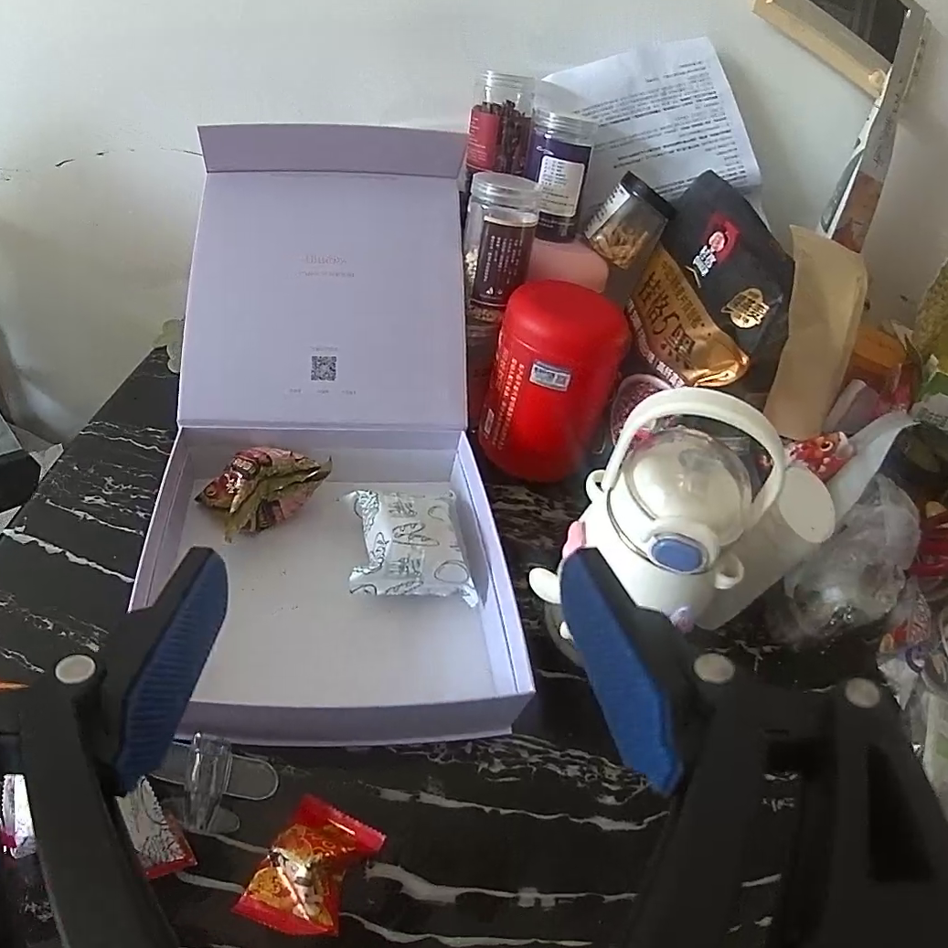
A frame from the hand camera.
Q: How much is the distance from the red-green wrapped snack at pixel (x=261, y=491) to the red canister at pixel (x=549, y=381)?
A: I'd say 22.8 cm.
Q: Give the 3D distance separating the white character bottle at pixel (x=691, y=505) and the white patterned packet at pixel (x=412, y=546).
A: 17.2 cm or so.
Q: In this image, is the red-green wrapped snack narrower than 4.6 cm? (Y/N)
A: N
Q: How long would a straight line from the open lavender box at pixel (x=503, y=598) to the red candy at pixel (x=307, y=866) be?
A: Roughly 19.8 cm in a straight line.
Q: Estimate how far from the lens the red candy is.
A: The red candy sits about 20.1 cm away.
